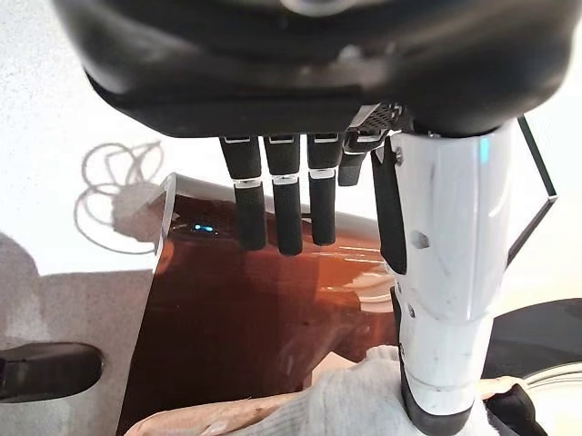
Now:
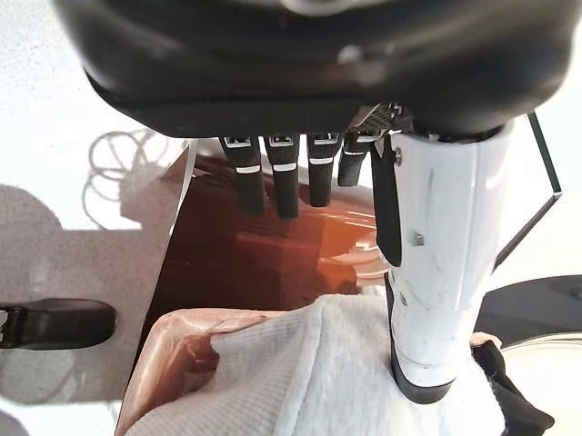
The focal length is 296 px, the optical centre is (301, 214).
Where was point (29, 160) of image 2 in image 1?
[4, 194]
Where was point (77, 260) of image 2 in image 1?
[59, 300]
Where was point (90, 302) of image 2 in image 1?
[73, 345]
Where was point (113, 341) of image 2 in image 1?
[99, 386]
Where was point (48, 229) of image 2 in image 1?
[26, 268]
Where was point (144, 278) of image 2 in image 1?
[132, 315]
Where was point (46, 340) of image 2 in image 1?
[25, 392]
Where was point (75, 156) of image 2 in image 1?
[55, 188]
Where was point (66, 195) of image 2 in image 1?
[46, 230]
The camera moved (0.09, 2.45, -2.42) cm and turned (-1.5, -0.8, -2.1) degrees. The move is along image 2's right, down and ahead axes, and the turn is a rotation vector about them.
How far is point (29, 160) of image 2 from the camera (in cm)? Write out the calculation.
Match in image 1: (4, 194)
Lens distortion: small
Corrected for the turn = (4, 194) rotated by (1.5, 0.8, 2.1) degrees = (12, 176)
Parallax in x = 12 − 29 = -17 px
Pixels from centre = 12 − 301 = -289 px
Depth = (focal length × move right − pixels from centre × move ahead) ÷ parallax = (296 × 0.09 − (-289) × (-2.42)) ÷ (-17) = (26.64 − 699.38) ÷ (-17) = -672.74 ÷ (-17) = 39.6 cm
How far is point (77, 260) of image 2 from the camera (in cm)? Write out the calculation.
Match in image 1: (59, 300)
Lens distortion: small
Corrected for the turn = (59, 300) rotated by (1.5, 0.8, 2.1) degrees = (65, 282)
Parallax in y = 282 − 260 = 22 px
Pixels from centre = 282 − 214 = 68 px
Depth = (focal length × move down − pixels from centre × move ahead) ÷ parallax = (296 × 2.45 − 68 × (-2.42)) ÷ 22 = (725.2 − (-164.56)) ÷ 22 = 889.76 ÷ 22 = 40.4 cm
